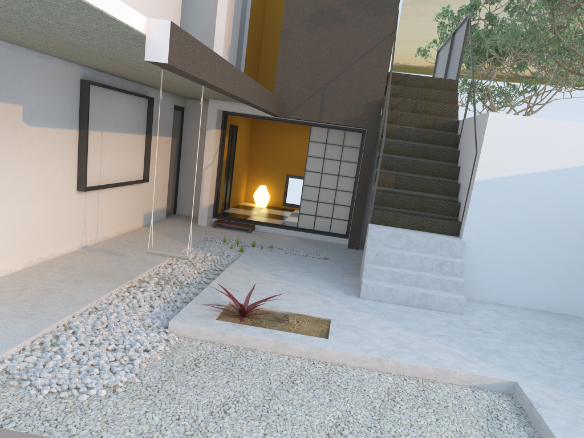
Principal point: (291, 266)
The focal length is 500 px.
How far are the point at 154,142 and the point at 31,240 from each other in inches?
134

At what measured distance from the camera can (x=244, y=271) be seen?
6.16 m

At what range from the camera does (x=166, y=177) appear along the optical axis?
898cm

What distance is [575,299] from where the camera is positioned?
243 inches

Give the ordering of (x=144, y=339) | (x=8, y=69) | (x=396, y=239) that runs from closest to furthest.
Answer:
1. (x=144, y=339)
2. (x=8, y=69)
3. (x=396, y=239)

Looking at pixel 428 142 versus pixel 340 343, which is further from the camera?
pixel 428 142

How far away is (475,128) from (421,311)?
255cm

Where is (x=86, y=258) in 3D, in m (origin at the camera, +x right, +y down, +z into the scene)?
(-2.46, -0.10, 6.03)

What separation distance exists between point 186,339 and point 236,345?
426 millimetres

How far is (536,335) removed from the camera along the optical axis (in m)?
5.26

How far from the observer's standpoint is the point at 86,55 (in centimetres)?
470

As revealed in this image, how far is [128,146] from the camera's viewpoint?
7.23m

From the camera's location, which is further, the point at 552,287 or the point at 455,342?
the point at 552,287

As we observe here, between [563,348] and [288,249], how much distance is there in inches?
168

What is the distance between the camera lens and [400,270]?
588 cm

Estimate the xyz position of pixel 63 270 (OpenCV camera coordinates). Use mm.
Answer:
(-2474, 37, 5453)

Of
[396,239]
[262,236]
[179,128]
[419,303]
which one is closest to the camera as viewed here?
[419,303]

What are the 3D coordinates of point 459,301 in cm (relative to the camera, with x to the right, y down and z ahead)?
(186, 39, 558)

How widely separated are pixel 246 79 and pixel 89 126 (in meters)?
2.10

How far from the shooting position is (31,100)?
16.4 ft

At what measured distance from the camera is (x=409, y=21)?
1880 centimetres

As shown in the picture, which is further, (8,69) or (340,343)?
(8,69)

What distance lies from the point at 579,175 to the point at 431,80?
310 centimetres
